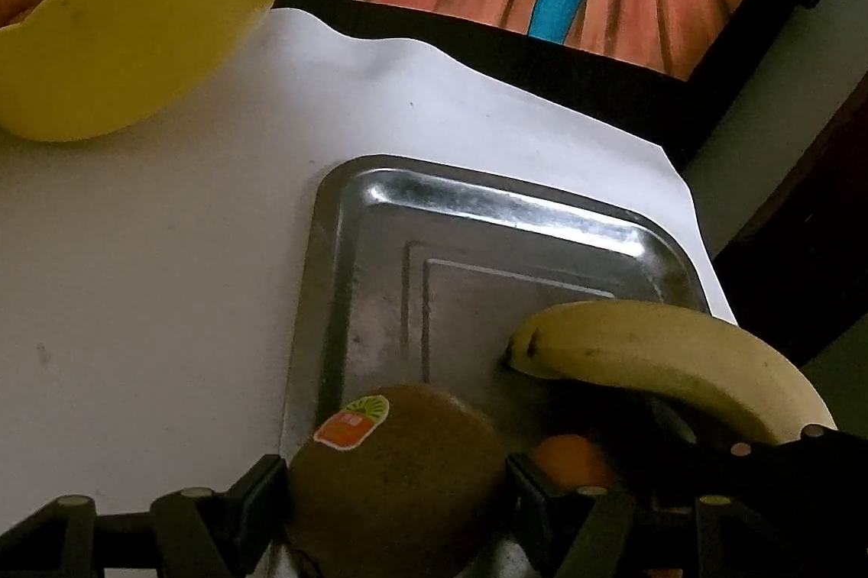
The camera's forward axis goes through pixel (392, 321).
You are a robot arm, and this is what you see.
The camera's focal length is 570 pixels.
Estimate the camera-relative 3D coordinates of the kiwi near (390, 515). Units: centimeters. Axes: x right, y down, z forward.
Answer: -0.1, 4.1, 12.2
